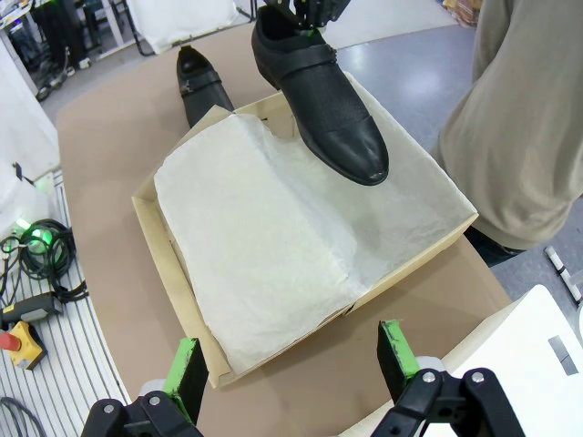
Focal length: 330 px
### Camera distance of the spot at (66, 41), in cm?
That's 181.7 cm.

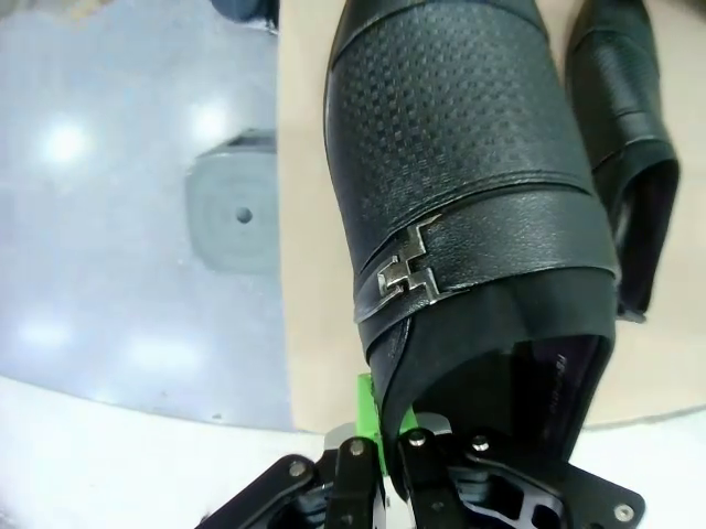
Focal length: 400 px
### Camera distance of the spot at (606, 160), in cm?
That's 21.3 cm.

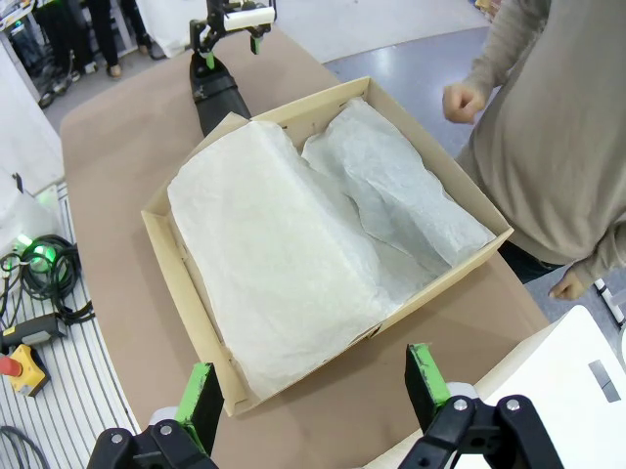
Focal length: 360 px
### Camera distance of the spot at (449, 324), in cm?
That's 43.7 cm.

